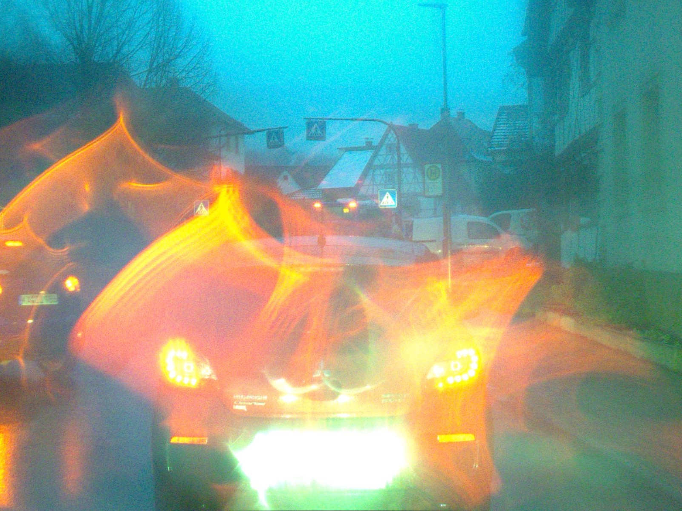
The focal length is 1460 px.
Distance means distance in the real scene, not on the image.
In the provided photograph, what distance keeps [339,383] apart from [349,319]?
284 millimetres

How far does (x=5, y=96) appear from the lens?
3257cm

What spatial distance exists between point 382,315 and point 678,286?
34.2 ft

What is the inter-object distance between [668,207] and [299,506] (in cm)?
1121

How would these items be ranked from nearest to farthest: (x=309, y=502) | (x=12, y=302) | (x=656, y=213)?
(x=309, y=502), (x=12, y=302), (x=656, y=213)

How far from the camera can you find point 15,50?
35.1 m

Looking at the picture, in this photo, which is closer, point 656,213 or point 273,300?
point 273,300

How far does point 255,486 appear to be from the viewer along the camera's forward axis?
6.29m

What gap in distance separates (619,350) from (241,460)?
11.3m

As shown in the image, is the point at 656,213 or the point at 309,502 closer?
the point at 309,502

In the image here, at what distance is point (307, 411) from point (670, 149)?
476 inches

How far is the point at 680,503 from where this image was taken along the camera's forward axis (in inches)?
323

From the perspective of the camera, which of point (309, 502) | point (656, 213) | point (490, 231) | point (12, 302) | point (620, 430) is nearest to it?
point (309, 502)

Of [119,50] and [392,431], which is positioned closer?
[392,431]

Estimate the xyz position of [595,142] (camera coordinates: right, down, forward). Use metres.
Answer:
(4.54, -2.01, 26.05)

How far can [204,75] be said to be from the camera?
47511 mm

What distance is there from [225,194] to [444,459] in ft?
211

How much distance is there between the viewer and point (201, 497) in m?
6.31

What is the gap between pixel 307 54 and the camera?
639 centimetres

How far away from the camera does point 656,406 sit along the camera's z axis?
465 inches

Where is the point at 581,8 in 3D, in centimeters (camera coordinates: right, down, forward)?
(435, -444, 2640)

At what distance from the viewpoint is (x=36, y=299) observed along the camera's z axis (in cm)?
1398

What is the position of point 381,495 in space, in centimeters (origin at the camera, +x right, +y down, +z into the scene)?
(17, 103, 630)
